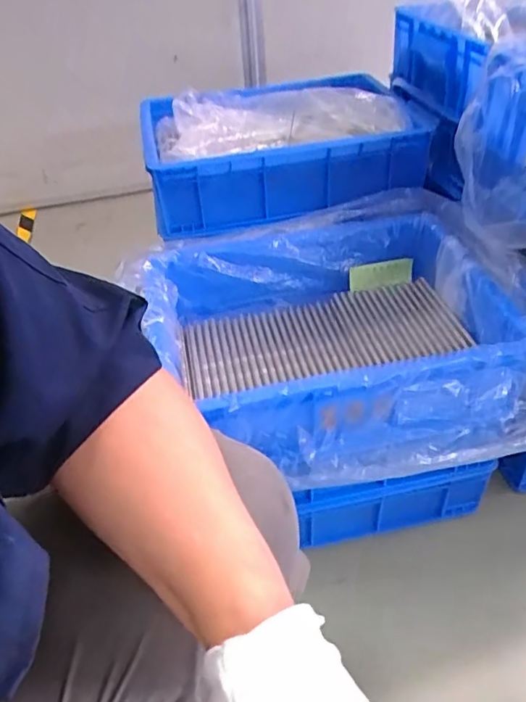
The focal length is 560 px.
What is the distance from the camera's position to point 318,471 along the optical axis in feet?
1.94

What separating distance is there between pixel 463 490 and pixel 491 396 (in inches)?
8.83

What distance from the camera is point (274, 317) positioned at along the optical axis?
761 millimetres

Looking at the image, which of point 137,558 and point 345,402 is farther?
point 345,402

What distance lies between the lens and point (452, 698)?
25.50 inches

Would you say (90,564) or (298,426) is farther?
(298,426)

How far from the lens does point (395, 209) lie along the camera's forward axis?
2.623 feet

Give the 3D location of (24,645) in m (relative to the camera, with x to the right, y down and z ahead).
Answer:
(-0.089, 0.110, 0.208)

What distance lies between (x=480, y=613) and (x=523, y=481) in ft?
0.62

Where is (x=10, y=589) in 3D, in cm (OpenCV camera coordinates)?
(-9.9, 9.3, 21.8)

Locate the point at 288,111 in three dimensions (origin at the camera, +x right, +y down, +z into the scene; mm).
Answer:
(41, -382, 888)

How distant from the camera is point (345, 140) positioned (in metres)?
0.77

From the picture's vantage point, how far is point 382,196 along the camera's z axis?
792 mm

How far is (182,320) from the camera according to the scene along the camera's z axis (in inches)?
30.42

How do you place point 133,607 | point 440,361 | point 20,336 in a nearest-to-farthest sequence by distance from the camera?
point 20,336, point 133,607, point 440,361

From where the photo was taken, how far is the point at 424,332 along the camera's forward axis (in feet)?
2.38

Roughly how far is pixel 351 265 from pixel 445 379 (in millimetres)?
280

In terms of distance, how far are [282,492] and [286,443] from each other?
0.21 m

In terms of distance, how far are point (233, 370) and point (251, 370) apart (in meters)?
0.02

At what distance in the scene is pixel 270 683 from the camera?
0.21 metres

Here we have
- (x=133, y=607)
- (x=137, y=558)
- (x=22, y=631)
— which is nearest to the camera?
(x=22, y=631)

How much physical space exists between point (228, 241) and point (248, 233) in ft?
0.10

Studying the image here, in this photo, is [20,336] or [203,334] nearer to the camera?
[20,336]
